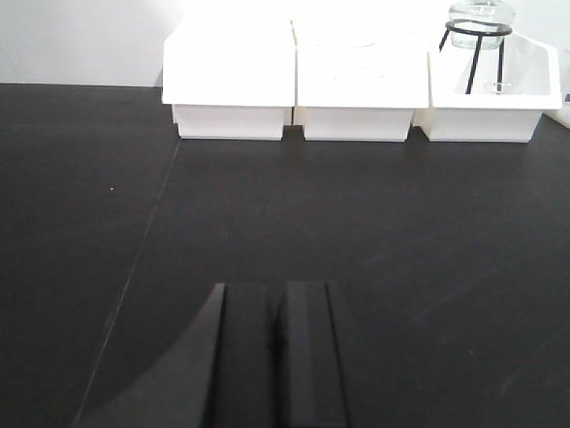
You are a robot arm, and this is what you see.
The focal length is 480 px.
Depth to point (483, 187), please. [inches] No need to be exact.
~20 inches
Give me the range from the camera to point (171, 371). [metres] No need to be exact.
~0.08 metres
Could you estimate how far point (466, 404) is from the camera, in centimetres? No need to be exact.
~29 centimetres
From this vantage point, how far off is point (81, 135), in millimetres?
~590 millimetres
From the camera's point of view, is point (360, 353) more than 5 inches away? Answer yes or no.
no
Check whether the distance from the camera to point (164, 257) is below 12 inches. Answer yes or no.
no
